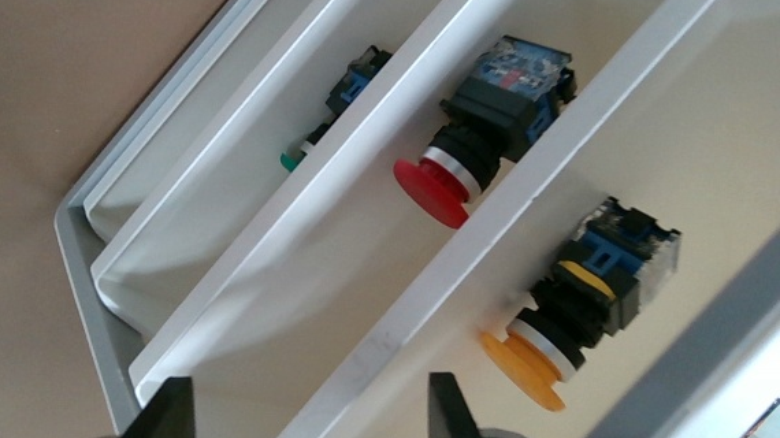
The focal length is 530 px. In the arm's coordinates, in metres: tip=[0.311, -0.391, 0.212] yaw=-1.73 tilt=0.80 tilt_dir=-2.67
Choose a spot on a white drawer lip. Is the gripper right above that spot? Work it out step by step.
White drawer lip: at (385, 340)
Going straight down, the gripper lands at: (235, 270)
Offset right in the image ~ 0.026 m
Offset up in the image ~ 0.010 m (as if seen from straight overhead; perspective puts the point's pixel below the landing spot)
Image right, in the arm's axes = (cos(yaw), sin(yaw)) = (cos(-1.73), sin(-1.73)) = (-0.159, -0.987)
Image up, in the arm's axes = (-sin(yaw), cos(yaw)) = (0.987, -0.159)
Move = offset right * image right + offset up * image up = 0.026 * (-0.159, -0.987) + 0.010 * (0.987, -0.159) = (0.006, -0.027) m
New position = tip + move = (0.311, -0.391) + (0.006, -0.027) = (0.317, -0.418) m
Length of the move = sqrt(0.006**2 + (-0.027)**2) = 0.028 m
Lined up (within 0.02 m)? 0.028 >= 0.02, so no
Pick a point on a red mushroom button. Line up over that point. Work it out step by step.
Red mushroom button: at (445, 182)
Going straight down, the gripper lands at: (235, 270)
Offset right in the image ~ 0.082 m
Offset up in the image ~ 0.022 m
Image right, in the arm's axes = (cos(yaw), sin(yaw)) = (cos(-1.73), sin(-1.73)) = (-0.159, -0.987)
Image up, in the arm's axes = (-sin(yaw), cos(yaw)) = (0.987, -0.159)
Move = offset right * image right + offset up * image up = 0.082 * (-0.159, -0.987) + 0.022 * (0.987, -0.159) = (0.009, -0.084) m
New position = tip + move = (0.311, -0.391) + (0.009, -0.084) = (0.320, -0.475) m
Length of the move = sqrt(0.009**2 + (-0.084)**2) = 0.084 m
Already lined up (within 0.02 m)? 0.084 >= 0.02, so no
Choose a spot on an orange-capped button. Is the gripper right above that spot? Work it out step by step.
Orange-capped button: at (548, 348)
Going straight down, the gripper lands at: (235, 270)
Offset right in the image ~ 0.086 m
Offset up in the image ~ -0.017 m
Image right, in the arm's axes = (cos(yaw), sin(yaw)) = (cos(-1.73), sin(-1.73)) = (-0.159, -0.987)
Image up, in the arm's axes = (-sin(yaw), cos(yaw)) = (0.987, -0.159)
Move = offset right * image right + offset up * image up = 0.086 * (-0.159, -0.987) + (-0.017) * (0.987, -0.159) = (-0.030, -0.082) m
New position = tip + move = (0.311, -0.391) + (-0.030, -0.082) = (0.281, -0.473) m
Length of the move = sqrt((-0.030)**2 + (-0.082)**2) = 0.087 m
Lined up (within 0.02 m)? 0.087 >= 0.02, so no
